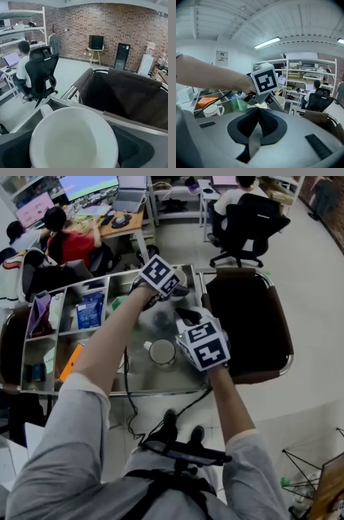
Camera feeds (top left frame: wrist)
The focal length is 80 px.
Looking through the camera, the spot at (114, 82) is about 0.43 m away.
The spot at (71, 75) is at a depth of 2.61 m.
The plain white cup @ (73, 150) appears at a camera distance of 0.09 m.
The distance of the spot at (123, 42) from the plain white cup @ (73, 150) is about 3.48 m.
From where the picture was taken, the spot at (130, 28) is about 2.45 m away.
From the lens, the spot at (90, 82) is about 0.41 m away.
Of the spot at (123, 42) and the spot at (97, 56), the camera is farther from the spot at (97, 56).
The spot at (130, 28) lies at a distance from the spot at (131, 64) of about 1.32 m.
